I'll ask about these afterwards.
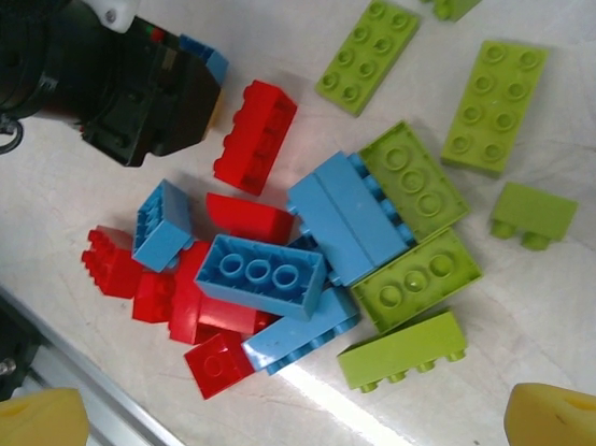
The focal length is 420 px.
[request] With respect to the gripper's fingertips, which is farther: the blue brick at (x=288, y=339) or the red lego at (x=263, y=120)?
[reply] the red lego
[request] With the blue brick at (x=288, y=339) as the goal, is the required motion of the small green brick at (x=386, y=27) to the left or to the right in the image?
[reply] left
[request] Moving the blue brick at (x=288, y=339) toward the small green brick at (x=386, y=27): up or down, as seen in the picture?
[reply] up
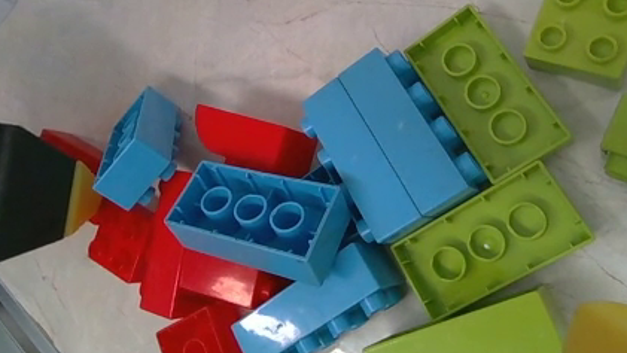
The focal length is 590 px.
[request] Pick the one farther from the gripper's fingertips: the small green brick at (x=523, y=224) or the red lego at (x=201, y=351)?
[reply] the red lego
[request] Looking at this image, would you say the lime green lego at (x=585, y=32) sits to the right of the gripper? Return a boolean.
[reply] true
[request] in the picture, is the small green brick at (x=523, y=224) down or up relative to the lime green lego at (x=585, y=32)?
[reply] down
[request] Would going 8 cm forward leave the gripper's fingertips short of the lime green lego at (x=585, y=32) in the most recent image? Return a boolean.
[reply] true
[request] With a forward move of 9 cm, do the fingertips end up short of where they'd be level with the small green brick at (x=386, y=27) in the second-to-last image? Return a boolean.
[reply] true
